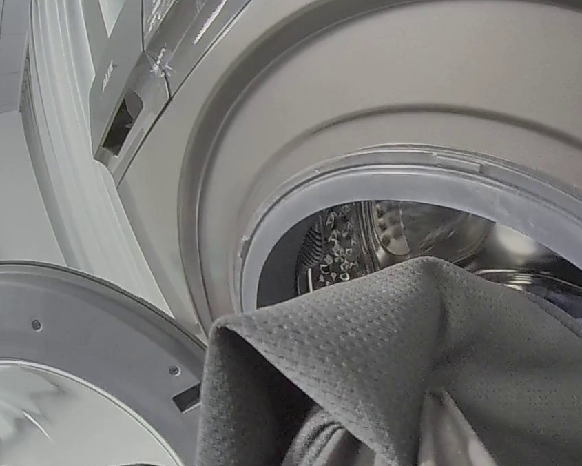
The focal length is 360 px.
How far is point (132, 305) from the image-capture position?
1.080 ft

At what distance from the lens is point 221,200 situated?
0.269 m

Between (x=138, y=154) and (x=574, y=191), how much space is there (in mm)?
332

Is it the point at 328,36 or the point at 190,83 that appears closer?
the point at 328,36

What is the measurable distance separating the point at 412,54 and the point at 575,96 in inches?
2.58

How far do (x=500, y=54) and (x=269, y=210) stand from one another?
0.155 m

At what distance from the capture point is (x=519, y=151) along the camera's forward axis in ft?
0.362

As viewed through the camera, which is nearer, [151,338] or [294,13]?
[294,13]

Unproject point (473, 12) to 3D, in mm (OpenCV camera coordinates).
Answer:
(61, -78, 100)

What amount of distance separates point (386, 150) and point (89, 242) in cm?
188.7

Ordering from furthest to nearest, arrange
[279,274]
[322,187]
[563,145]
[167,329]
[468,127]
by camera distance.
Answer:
[167,329]
[279,274]
[322,187]
[468,127]
[563,145]

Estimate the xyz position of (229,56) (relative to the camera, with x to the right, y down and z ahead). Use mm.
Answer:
(-38, -95, 188)

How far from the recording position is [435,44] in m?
0.117

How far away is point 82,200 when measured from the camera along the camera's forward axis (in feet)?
5.579

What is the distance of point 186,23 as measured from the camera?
0.669 ft

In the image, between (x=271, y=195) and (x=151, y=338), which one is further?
(x=151, y=338)

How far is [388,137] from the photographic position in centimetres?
15.0

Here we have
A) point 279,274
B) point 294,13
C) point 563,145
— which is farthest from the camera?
point 279,274

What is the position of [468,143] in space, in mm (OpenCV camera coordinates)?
(68, -35, 124)

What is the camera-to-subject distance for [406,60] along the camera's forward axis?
0.422 feet

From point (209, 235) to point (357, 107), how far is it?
18.3cm

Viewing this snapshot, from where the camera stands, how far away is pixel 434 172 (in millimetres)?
133

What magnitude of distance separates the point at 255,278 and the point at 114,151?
0.231 m
